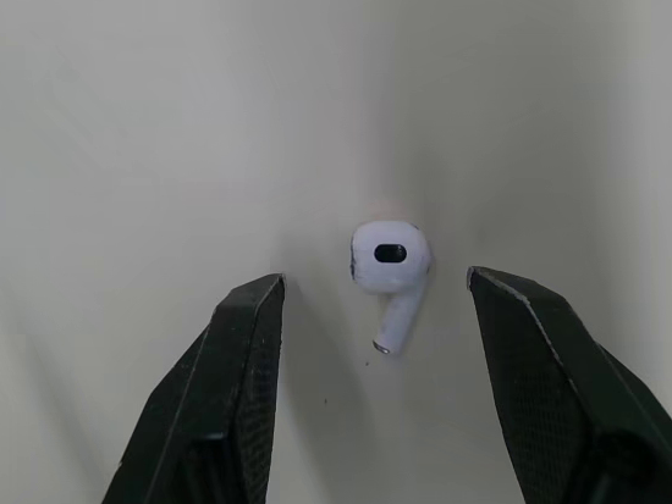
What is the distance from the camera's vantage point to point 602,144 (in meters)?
0.10

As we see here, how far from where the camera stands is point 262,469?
7.6cm

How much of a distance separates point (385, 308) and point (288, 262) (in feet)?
0.08

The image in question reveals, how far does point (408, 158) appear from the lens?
98 millimetres

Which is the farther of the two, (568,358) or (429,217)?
(429,217)

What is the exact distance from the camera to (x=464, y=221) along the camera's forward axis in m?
0.10

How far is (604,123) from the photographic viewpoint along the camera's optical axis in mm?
98

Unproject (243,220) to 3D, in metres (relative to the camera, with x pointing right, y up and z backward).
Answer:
(-0.020, 0.007, -0.102)

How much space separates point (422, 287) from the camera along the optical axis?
0.337ft

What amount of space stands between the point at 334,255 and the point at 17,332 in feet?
0.24

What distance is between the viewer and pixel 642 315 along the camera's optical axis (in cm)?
10.8

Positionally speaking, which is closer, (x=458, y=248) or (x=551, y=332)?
(x=551, y=332)

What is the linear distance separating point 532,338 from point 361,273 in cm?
3.8

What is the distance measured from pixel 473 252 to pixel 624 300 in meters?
0.04

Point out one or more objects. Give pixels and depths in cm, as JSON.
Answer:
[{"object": "loose white earbud", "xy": [390, 264], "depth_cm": 9.8}]

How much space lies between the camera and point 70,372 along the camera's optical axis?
110mm

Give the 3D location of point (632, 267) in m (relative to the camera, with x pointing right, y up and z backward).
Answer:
(0.066, -0.004, -0.105)
